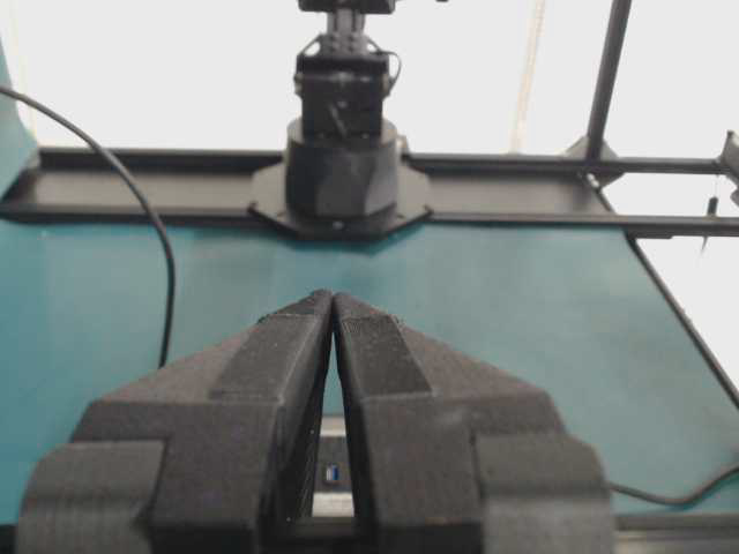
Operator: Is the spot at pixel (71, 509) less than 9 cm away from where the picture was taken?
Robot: Yes
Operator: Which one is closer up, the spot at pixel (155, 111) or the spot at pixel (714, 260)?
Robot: It's the spot at pixel (714, 260).
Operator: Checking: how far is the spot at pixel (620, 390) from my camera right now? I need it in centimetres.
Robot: 57 cm.
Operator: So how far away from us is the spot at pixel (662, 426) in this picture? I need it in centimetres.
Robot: It's roughly 53 cm from the lens.
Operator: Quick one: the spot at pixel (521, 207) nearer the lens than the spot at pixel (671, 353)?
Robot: No
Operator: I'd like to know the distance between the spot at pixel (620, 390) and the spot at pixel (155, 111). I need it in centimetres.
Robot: About 78 cm, straight-line.
